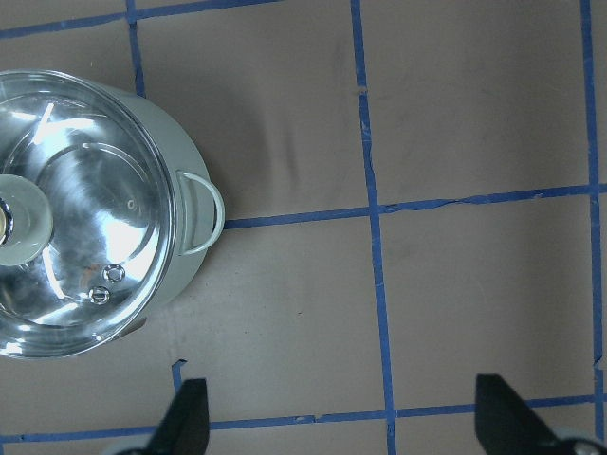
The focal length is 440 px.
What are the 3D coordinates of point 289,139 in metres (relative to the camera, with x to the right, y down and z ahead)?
(-0.017, -0.096, 0.482)

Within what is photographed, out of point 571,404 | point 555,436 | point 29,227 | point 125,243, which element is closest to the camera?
point 555,436

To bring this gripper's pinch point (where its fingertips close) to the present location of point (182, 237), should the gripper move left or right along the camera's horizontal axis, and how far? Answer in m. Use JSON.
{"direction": "left", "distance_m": 0.116}

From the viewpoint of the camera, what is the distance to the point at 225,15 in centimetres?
47.0

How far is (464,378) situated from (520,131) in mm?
281

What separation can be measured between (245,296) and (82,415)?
0.823ft

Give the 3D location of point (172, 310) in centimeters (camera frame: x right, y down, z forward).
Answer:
(-15.4, 9.6, 51.1)

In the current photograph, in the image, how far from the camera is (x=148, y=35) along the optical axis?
1.565 ft

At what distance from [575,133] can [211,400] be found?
502 millimetres

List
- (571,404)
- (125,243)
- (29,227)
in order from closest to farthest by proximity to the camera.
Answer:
(29,227)
(125,243)
(571,404)

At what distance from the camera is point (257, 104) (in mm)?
479

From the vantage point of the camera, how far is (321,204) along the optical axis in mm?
488

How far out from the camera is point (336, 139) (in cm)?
47.9

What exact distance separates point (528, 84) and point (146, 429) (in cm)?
58.4

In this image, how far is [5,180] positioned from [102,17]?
0.248 meters

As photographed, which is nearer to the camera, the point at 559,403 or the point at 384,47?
the point at 384,47

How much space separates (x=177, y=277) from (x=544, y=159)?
0.396 meters

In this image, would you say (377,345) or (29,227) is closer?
(29,227)

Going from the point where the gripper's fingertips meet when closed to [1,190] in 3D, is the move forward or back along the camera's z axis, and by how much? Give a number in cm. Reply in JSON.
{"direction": "forward", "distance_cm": 15.4}

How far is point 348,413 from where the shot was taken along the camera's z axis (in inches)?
20.22

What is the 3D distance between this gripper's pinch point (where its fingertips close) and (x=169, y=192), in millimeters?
253

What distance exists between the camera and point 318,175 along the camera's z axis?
485 mm

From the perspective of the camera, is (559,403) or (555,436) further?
(559,403)

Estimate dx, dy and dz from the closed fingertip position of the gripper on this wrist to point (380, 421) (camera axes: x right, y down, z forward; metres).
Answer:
(0.076, 0.168, 0.352)

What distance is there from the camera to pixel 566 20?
17.82 inches

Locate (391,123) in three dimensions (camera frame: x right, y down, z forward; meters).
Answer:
(0.092, -0.112, 0.474)

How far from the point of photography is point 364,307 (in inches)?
19.63
